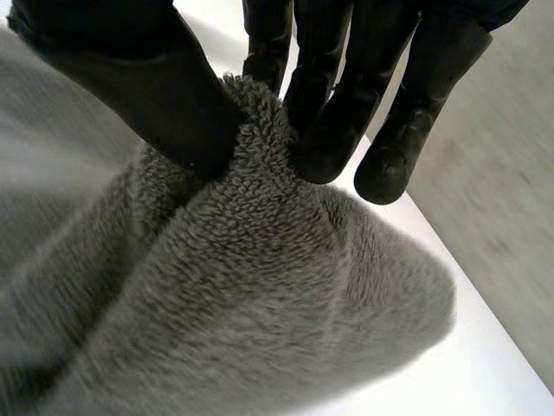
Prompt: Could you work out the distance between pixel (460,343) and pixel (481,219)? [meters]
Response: 0.256 meters

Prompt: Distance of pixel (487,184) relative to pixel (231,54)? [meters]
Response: 0.478 meters

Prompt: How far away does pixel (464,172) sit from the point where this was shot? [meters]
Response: 0.609 meters

